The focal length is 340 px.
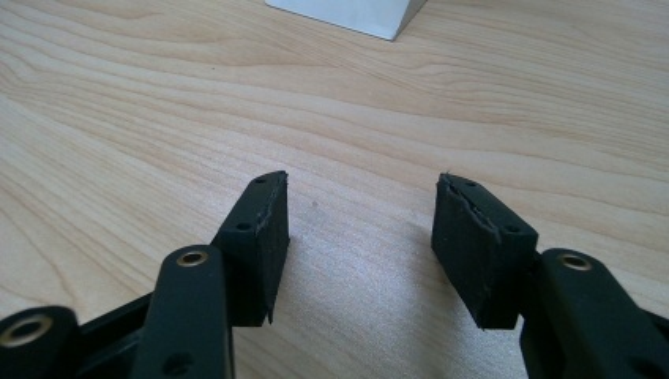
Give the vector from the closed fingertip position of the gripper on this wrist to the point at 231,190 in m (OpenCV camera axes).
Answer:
(-0.044, -0.006, 0.006)

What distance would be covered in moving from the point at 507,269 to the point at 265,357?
6.2 centimetres

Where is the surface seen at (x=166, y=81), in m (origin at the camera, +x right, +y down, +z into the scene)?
(-0.075, -0.048, 0.153)

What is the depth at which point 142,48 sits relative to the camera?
0.552 ft

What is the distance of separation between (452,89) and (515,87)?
0.029 m

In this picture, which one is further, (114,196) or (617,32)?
(617,32)

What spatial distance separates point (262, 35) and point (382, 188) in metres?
0.111

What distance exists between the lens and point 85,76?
0.507 feet

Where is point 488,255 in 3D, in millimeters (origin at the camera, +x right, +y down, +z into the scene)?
(31, 13, 68)

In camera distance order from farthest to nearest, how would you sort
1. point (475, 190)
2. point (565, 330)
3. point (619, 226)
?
point (619, 226) → point (475, 190) → point (565, 330)

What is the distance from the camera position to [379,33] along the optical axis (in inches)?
6.93

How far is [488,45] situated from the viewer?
0.174 m

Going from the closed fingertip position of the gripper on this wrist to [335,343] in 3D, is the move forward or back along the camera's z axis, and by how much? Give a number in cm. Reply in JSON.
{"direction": "back", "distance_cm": 2.2}

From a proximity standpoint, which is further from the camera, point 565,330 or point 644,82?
point 644,82

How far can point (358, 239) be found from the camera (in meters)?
0.108

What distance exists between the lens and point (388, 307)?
96mm

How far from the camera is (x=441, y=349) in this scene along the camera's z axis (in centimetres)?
9.0

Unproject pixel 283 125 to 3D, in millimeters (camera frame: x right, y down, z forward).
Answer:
(-20, -25, 137)

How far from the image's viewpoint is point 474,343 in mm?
91

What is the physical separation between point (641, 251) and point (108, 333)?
0.476 feet

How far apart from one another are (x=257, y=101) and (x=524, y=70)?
125 mm

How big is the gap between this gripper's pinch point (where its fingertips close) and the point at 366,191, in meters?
0.009

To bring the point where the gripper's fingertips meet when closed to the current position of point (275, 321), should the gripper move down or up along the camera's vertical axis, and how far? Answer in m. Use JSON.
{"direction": "down", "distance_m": 0.029}

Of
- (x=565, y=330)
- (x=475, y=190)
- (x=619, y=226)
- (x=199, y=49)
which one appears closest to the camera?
(x=565, y=330)

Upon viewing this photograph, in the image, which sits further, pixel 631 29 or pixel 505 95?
pixel 631 29

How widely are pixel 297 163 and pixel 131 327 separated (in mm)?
76

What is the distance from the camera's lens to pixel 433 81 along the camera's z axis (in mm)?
156
